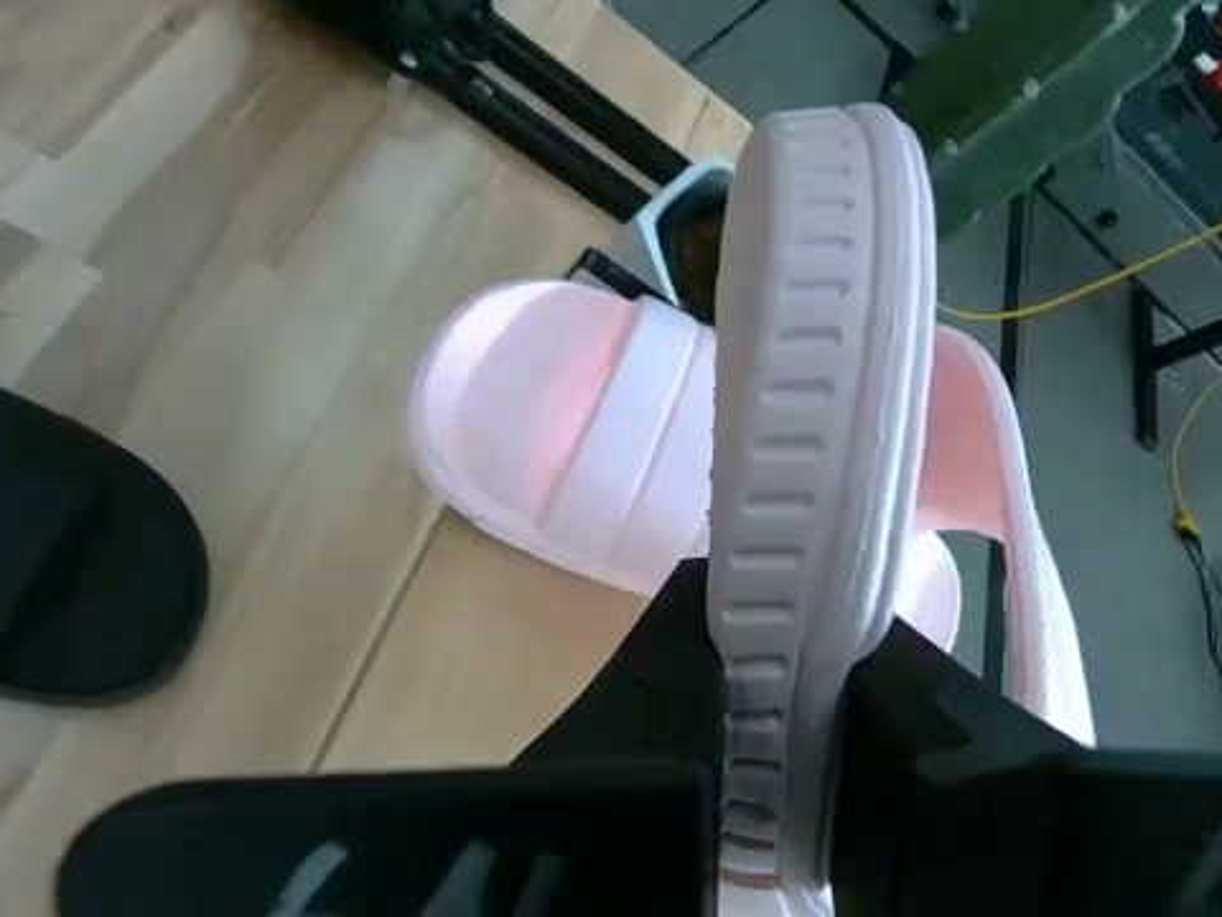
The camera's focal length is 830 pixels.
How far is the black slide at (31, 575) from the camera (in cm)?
30.3
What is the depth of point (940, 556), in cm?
36.0
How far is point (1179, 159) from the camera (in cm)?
316.9
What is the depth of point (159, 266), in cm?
39.1
